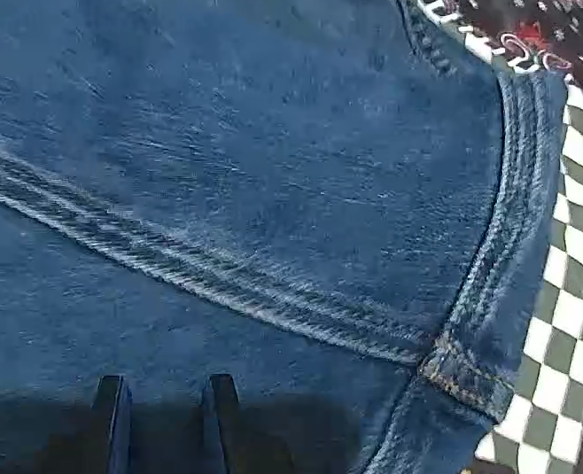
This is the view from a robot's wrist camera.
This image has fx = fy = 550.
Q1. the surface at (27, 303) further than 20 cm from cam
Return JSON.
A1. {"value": false}

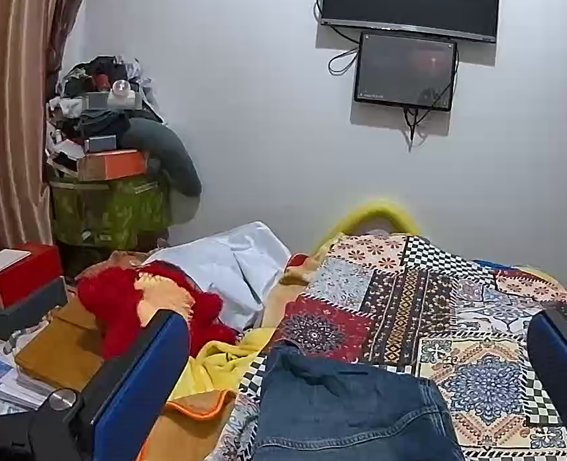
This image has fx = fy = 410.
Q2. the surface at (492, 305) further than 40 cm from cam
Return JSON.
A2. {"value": true}

